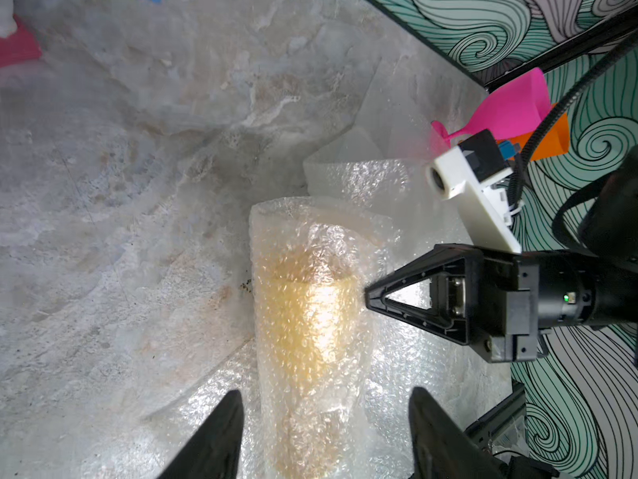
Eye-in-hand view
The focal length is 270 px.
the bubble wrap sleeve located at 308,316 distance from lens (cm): 20
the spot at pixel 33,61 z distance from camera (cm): 21
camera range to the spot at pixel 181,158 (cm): 26
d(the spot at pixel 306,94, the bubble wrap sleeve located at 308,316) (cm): 27
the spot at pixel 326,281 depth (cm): 20
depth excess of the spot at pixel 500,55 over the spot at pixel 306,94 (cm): 26
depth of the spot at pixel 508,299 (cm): 17
